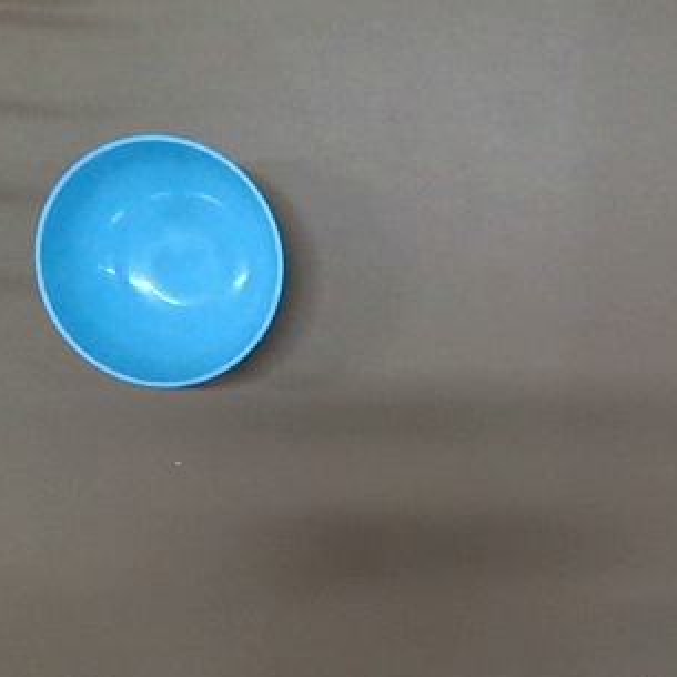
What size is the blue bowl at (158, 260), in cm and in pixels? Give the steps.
Physical span: about 13.6 cm
Edges: (159, 136), (159, 387)
Span in the image = 387 - 136 = 251 px
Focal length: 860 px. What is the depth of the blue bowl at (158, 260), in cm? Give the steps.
Depth = focal length * physical span / span in the image = 860 * 13.6 / 251 = 46.6 cm
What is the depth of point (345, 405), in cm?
52.4
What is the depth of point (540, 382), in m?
0.52
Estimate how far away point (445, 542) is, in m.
0.54
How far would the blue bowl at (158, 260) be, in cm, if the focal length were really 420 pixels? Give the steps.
Depth = focal length * physical span / span in the image = 420 * 13.6 / 251 = 22.8 cm
